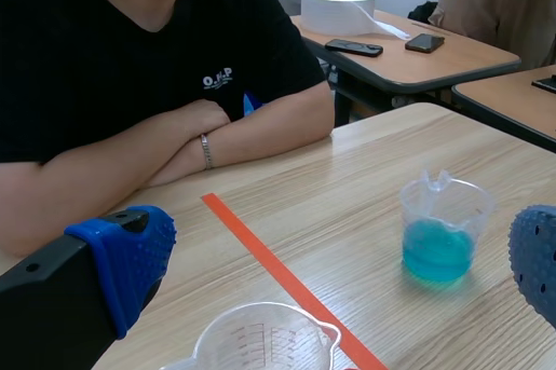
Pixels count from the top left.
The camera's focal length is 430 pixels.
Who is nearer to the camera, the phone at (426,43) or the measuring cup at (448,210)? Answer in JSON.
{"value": "measuring cup"}
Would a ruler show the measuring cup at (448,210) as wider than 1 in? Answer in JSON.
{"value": true}
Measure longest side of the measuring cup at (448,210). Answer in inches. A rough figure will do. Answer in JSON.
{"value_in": 5}
